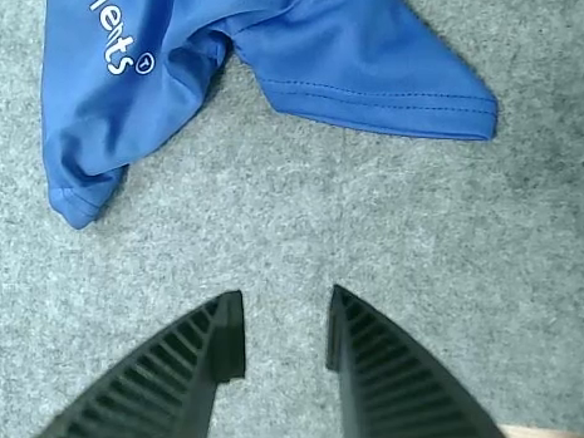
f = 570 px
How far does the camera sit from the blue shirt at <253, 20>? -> Roughly 25.3 centimeters from the viewpoint.
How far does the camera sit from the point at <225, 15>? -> Roughly 24.6 centimeters from the viewpoint.
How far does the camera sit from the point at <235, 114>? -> Roughly 30.1 centimeters from the viewpoint.
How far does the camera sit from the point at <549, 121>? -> Roughly 24.3 centimeters from the viewpoint.
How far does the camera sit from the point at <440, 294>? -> Roughly 25.5 centimeters from the viewpoint.
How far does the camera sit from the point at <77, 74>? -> Roughly 30.9 centimeters from the viewpoint.
